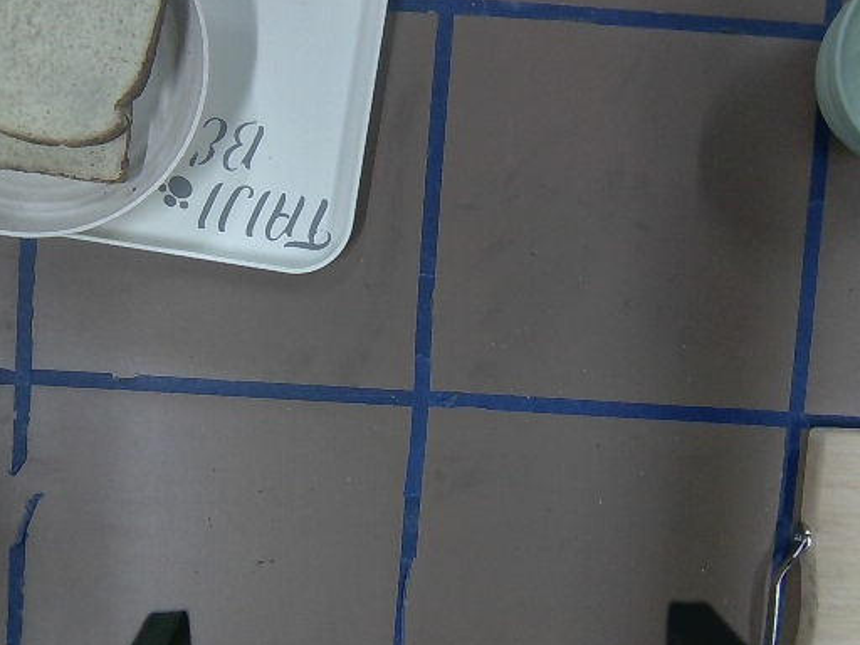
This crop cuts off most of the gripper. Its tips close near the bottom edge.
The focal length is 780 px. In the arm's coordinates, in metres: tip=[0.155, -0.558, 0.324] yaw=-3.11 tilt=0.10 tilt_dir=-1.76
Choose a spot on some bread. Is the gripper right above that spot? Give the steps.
Bread: at (51, 22)
Going straight down, the gripper lands at: (376, 430)
Gap right in the picture ≈ -0.171 m
Gap up in the picture ≈ 0.231 m
Picture right, in the arm's axes = (cos(yaw), sin(yaw)) = (cos(-3.11), sin(-3.11)) = (-1.000, -0.032)
Picture up, in the arm's axes = (-sin(yaw), cos(yaw)) = (0.032, -1.000)
Move = gap right × picture right + gap up × picture up = -0.171 × (-1.000, -0.032) + 0.231 × (0.032, -1.000) = (0.178, -0.226) m
Goal = tip + move = (0.155, -0.558) + (0.178, -0.226) = (0.333, -0.784) m
Distance to move = √(0.178² + (-0.226)²) = 0.288 m
Lined up (within 0.02 m)? 0.288 ≥ 0.02, so no
